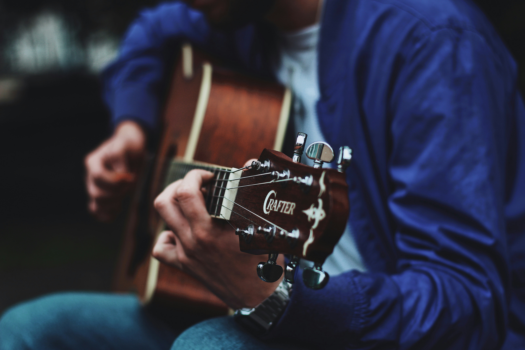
### Verify: the white t-shirt has smaller depth from the camera than the guitar headstock.
No

### Measure the straight-line distance from the guitar headstock near <291, 209> to the brown wooden guitar body near <209, 138>.
Around 35.5 cm.

### closer to camera: the brown wooden guitar body or the point at <418, 210>?
The point at <418, 210> sits closer.

### For the log: distance between the point at <214, 8> and the white t-shirt near <307, 122>?
It comes to 28.5 cm.

### Tell me the distance from the viewpoint to the point at <351, 254>.
It's roughly 82.1 cm from the lens.

### Please tell me whether the point at <228, 252> or the point at <214, 8> is farther from the camera.
The point at <214, 8> is farther.

